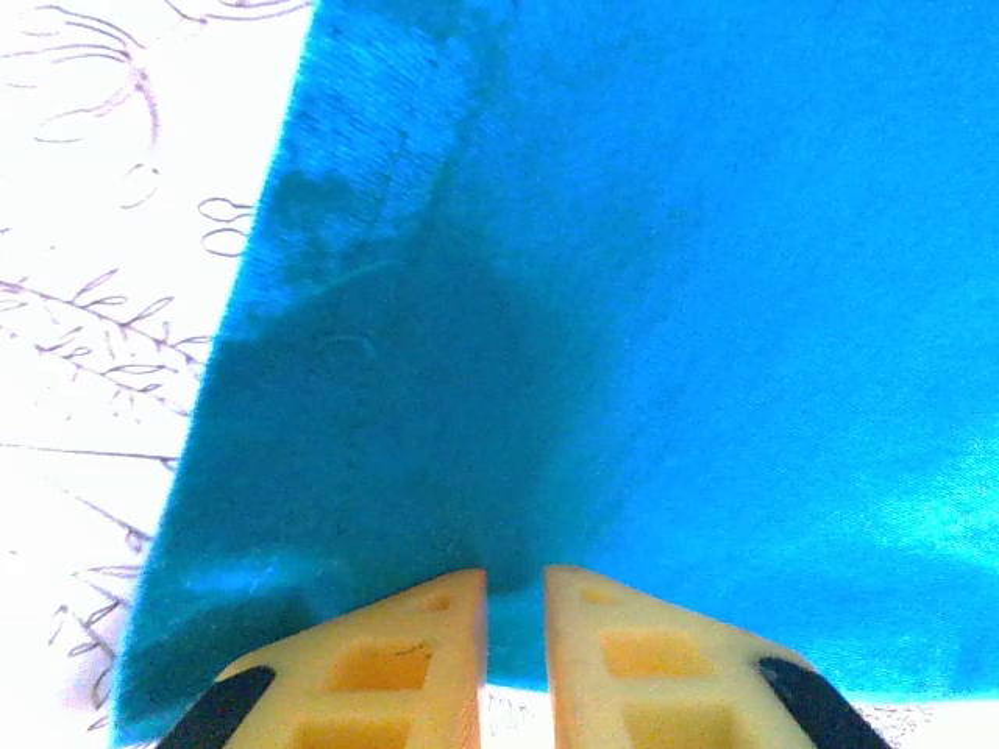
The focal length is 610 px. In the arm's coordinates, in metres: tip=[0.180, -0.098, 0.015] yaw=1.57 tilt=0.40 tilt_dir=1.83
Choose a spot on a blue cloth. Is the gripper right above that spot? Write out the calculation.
Blue cloth: pixel (615, 289)
Going straight down, the gripper lands at: (507, 582)
Offset right in the picture ≈ 0.017 m
Offset up in the picture ≈ 0.046 m
Picture right, in the arm's axes = (cos(yaw), sin(yaw)) = (cos(1.57), sin(1.57)) = (0.001, 1.000)
Picture up, in the arm's axes = (-sin(yaw), cos(yaw)) = (-1.000, 0.001)
Move = offset right · picture right + offset up · picture up = 0.017 · (0.001, 1.000) + 0.046 · (-1.000, 0.001) = (-0.046, 0.017) m
Goal = tip + move = (0.180, -0.098) + (-0.046, 0.017) = (0.134, -0.081) m
Distance to move = √((-0.046)² + 0.017²) = 0.049 m
Lined up (within 0.02 m)? 0.049 ≥ 0.02, so no
